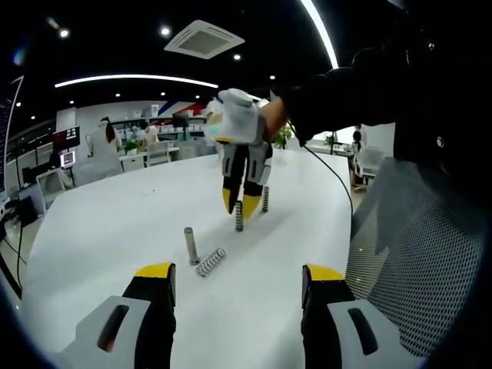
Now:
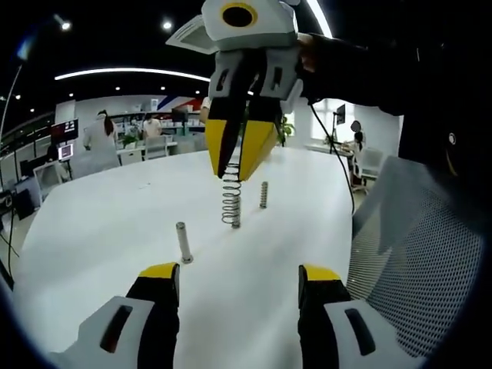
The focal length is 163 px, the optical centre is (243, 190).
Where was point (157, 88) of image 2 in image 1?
[158, 94]
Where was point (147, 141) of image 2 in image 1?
[149, 147]
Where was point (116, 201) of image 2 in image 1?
[122, 207]
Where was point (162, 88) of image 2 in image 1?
[162, 93]
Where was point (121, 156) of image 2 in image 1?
[124, 162]
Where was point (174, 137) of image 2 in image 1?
[176, 143]
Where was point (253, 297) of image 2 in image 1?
[256, 294]
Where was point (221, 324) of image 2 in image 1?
[228, 320]
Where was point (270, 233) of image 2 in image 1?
[271, 235]
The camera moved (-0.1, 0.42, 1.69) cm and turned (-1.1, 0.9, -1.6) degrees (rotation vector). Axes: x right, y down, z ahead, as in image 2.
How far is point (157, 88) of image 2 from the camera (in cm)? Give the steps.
In image 1: (158, 94)
Lens distortion: too large to triangulate
Depth by eye ≈ 429.1 cm
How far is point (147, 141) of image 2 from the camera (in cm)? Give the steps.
In image 1: (149, 147)
Lens distortion: too large to triangulate
Depth by eye ≈ 255.3 cm
